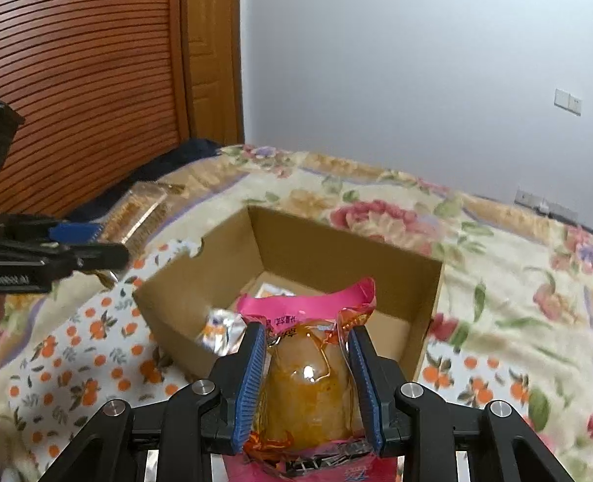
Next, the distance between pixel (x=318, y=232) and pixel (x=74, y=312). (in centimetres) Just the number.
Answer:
45
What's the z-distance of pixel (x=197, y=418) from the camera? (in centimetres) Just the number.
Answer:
6
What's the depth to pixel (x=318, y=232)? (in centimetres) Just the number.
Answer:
43
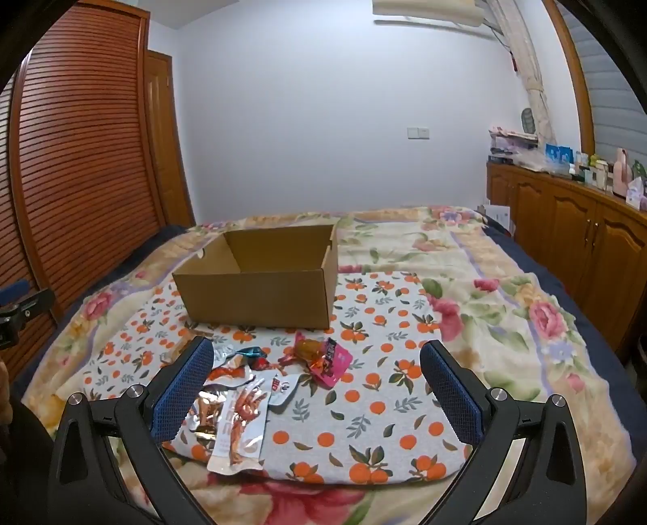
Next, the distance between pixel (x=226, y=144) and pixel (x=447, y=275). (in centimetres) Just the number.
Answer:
193
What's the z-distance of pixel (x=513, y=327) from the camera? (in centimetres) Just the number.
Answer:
38
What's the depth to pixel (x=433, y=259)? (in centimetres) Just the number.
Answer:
68
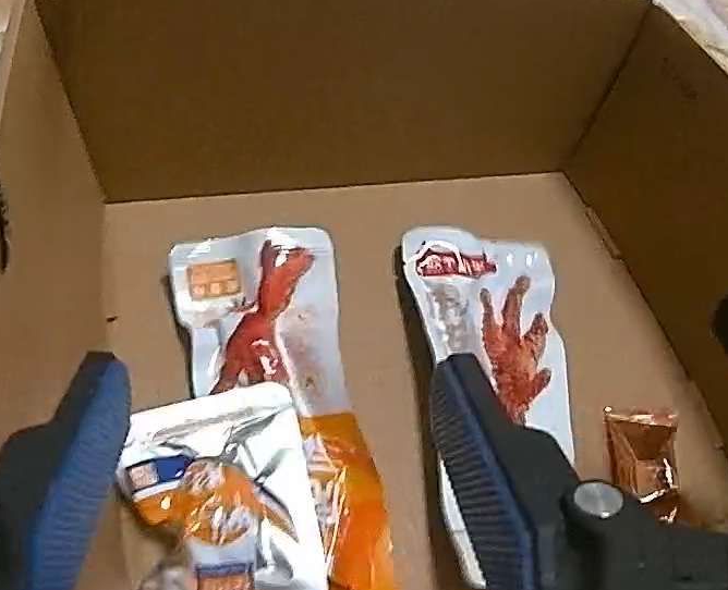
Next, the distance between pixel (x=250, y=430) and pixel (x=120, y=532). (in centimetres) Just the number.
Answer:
6
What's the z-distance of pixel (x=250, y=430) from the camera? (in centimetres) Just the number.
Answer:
23
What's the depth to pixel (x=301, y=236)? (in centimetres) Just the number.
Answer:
29
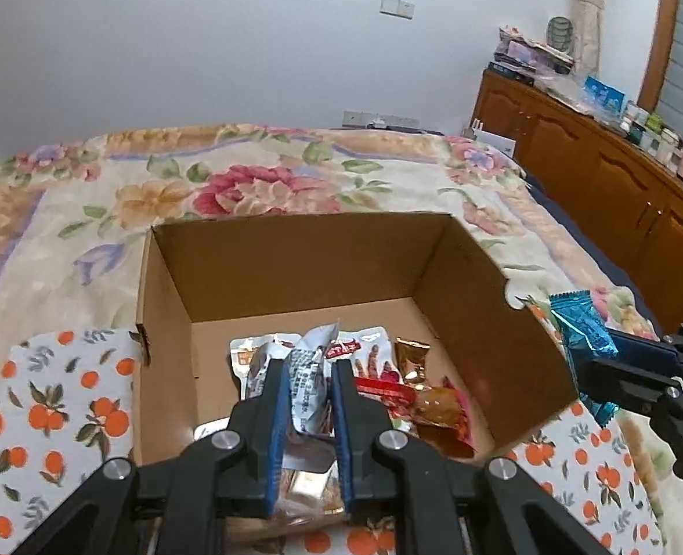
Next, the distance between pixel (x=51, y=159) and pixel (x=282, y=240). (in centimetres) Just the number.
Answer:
67
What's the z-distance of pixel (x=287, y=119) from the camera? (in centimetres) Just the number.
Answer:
157
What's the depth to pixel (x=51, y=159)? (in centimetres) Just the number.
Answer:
56
